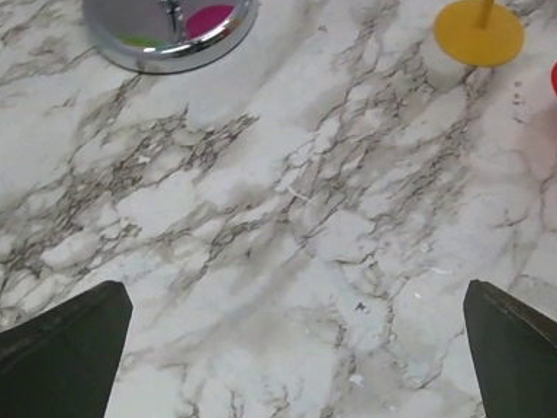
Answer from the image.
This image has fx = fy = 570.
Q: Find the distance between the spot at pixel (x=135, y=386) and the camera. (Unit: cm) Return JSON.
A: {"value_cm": 35.9}
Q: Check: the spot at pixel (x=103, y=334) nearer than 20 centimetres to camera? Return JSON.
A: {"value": true}
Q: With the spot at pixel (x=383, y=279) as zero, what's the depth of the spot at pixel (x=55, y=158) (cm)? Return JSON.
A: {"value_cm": 6.5}
